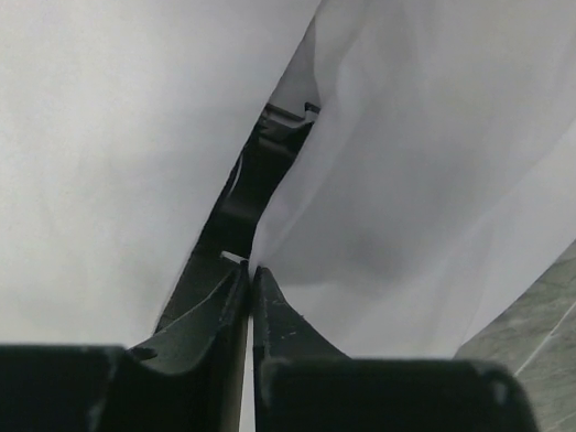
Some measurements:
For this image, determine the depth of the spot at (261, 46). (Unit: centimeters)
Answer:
11.5 centimeters
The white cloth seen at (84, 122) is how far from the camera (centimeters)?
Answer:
11.8 centimeters
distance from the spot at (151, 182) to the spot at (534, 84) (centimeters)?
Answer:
12.3 centimeters
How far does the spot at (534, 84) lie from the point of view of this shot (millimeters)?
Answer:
137 millimeters
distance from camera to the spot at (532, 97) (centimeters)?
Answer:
13.9 centimeters
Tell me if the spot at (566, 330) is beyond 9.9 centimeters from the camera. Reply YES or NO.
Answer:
YES
